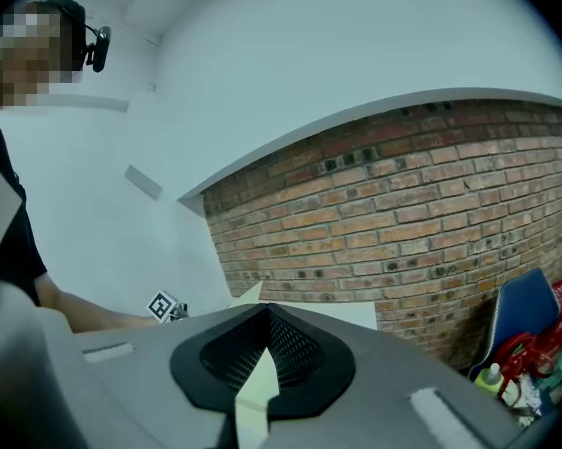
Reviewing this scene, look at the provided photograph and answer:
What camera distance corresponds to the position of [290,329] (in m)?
0.075

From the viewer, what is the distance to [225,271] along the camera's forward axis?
85.6cm

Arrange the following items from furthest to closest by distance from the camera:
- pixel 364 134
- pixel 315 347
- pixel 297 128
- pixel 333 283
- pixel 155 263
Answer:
pixel 155 263
pixel 333 283
pixel 364 134
pixel 297 128
pixel 315 347

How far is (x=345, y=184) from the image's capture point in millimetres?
516

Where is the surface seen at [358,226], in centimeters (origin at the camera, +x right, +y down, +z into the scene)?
(28.2, 0.5, 52.1)

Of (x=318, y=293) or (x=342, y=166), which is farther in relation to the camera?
(x=318, y=293)

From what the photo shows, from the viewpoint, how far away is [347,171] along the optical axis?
505 millimetres

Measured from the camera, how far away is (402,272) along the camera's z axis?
0.471 meters

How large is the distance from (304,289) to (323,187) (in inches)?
17.68

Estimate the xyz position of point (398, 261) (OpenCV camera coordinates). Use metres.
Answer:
(0.434, 0.130, 0.474)

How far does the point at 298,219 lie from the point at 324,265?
8.57 inches

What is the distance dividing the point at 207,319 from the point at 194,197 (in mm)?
892

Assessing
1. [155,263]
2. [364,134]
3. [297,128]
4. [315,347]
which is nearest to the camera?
[315,347]

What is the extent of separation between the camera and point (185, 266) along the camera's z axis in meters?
0.706

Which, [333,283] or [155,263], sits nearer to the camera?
[333,283]

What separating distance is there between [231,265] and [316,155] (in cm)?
70.8

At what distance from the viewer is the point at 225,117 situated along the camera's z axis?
491mm

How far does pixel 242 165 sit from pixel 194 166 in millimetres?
235

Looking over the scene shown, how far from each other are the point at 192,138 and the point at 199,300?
2.766 ft

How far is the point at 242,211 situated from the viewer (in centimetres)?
72.3

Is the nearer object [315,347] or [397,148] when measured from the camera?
[315,347]

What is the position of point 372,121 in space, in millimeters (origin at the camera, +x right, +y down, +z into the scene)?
(320, -359, 432)

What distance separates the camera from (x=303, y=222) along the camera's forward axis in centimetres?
60.6
